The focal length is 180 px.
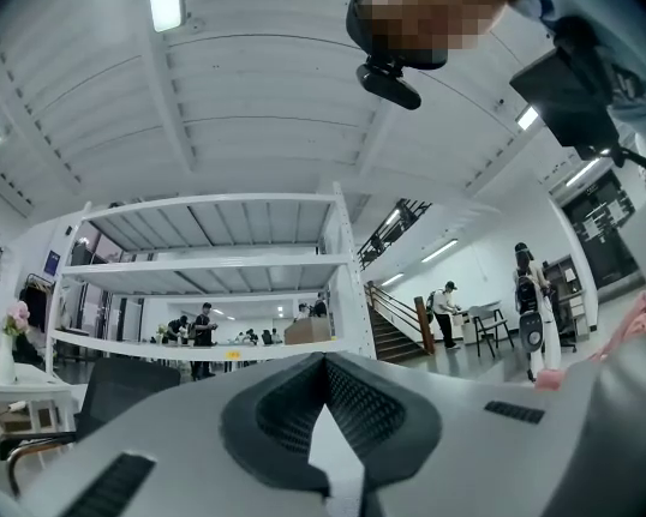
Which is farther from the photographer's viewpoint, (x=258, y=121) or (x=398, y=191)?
(x=398, y=191)

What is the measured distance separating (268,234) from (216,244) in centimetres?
47.2

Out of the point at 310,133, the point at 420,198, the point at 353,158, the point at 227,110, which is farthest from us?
the point at 420,198

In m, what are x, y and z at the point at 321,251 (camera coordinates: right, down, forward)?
(-0.016, -0.062, 1.553)

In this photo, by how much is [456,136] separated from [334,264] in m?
2.25

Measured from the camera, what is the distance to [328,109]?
1.43 m

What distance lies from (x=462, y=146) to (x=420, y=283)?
3.80m

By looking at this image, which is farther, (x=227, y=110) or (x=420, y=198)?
(x=420, y=198)

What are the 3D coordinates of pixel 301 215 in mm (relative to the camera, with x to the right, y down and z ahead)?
(-144, -298, 1225)

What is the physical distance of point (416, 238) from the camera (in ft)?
12.85

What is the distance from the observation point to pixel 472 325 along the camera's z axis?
2.70 metres

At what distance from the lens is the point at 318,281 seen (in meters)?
1.27

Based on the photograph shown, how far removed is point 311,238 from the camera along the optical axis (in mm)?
1527

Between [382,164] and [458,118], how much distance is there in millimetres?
1040

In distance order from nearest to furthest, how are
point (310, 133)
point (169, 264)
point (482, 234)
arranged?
point (169, 264) → point (310, 133) → point (482, 234)

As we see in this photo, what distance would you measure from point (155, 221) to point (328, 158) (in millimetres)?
1794

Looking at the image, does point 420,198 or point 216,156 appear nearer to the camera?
point 216,156

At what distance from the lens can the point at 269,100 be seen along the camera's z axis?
128.0cm

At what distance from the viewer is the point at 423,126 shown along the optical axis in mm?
1570

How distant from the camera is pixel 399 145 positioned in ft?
5.95

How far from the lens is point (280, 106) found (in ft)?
4.42

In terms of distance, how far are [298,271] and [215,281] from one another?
54.5 centimetres

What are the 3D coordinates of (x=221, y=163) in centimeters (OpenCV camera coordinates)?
(-111.9, -106.3, 173.8)
